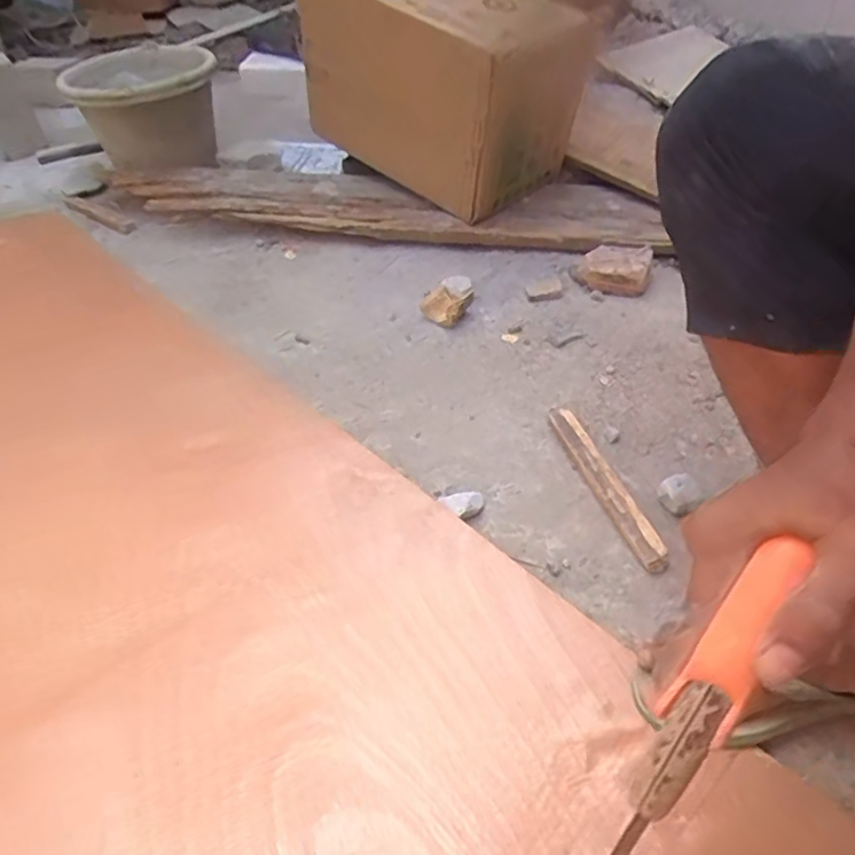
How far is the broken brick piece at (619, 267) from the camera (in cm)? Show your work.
Edges: (576, 271), (651, 271)
Physical span ≈ 11.7 cm
Apparent span = 651 − 576 = 75 px
Focal length ≈ 670 px
Distance = focal length × physical span ÷ apparent span = 670 × 11.7 ÷ 75 = 104.5 cm
